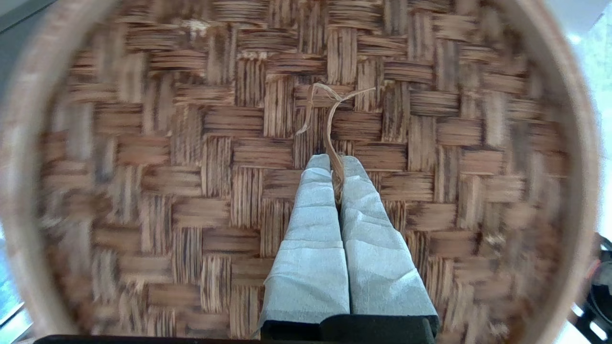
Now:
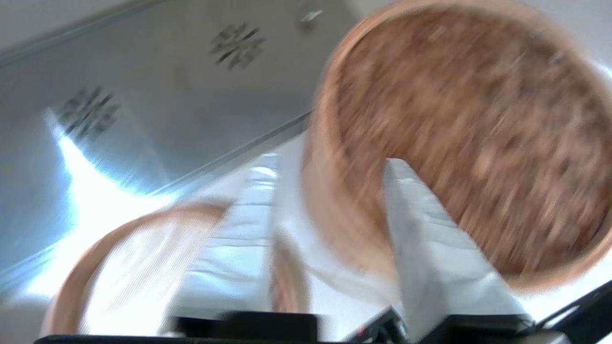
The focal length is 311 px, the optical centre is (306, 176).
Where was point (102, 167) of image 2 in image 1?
out of view
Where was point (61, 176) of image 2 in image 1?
out of view
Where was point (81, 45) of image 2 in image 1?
out of view
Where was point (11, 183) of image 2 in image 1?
out of view
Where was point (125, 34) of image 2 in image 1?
out of view
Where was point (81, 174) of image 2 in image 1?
out of view
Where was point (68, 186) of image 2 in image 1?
out of view
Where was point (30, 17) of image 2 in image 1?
out of view
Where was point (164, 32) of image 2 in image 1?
out of view
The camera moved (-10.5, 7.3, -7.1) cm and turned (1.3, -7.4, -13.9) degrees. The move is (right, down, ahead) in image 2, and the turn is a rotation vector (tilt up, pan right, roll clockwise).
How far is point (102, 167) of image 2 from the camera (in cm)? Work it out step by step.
Same point in image 1: out of view, so can't triangulate
Depth ≈ 46.8 cm
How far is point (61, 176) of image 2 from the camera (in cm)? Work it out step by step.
Same point in image 1: out of view, so can't triangulate
Depth ≈ 46.0 cm
